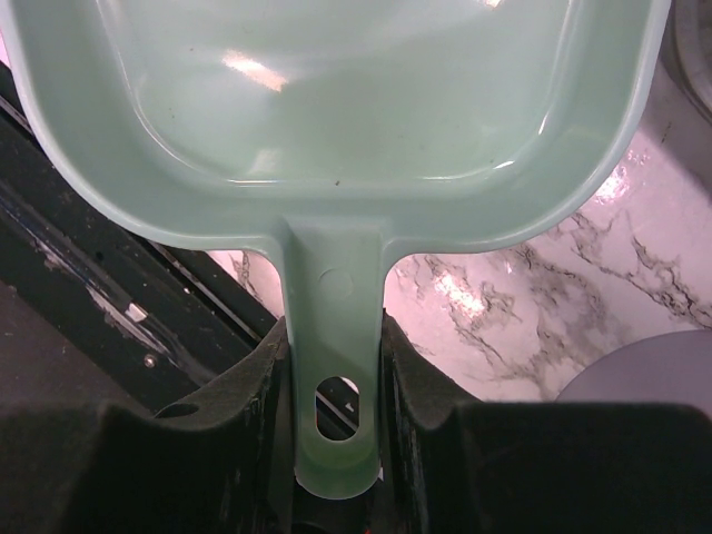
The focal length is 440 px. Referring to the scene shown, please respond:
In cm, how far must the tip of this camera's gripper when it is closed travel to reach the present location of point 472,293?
16.0

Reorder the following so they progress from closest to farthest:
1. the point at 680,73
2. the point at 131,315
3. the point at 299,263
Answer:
the point at 299,263 < the point at 680,73 < the point at 131,315

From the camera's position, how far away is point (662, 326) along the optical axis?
0.876 feet

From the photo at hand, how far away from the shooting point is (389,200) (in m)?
0.125

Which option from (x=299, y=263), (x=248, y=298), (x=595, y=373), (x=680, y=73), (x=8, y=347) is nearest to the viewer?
(x=299, y=263)

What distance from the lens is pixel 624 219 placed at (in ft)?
0.832

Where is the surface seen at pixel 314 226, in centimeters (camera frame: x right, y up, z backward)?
(-1.1, 1.1, -11.1)

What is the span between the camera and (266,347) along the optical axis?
11.5 cm

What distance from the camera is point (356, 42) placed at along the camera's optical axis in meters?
0.117

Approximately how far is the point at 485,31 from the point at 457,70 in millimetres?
12

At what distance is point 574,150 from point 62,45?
0.128 meters

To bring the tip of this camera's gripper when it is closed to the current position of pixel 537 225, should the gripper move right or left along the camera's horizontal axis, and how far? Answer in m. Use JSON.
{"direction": "right", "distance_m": 0.049}

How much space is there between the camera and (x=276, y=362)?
0.338 ft

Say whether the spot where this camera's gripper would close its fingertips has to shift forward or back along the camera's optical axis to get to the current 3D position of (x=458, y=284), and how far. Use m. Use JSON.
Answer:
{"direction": "forward", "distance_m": 0.138}

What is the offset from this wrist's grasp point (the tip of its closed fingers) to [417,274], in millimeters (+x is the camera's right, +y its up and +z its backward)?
(45, 16, -142)

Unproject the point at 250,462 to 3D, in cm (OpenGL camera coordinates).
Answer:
(-1.7, -3.0, -6.8)

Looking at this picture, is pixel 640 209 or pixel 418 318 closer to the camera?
pixel 640 209

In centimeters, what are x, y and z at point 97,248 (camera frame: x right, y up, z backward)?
(-20.8, 1.6, -34.4)

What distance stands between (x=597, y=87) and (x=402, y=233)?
0.195 feet

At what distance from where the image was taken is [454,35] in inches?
4.58

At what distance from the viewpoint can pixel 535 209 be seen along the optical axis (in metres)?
0.108

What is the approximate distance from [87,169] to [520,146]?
11.4cm

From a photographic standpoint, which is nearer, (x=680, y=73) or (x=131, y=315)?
(x=680, y=73)

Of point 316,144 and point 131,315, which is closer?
point 316,144

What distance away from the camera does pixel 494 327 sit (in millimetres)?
291

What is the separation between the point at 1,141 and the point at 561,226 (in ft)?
1.350
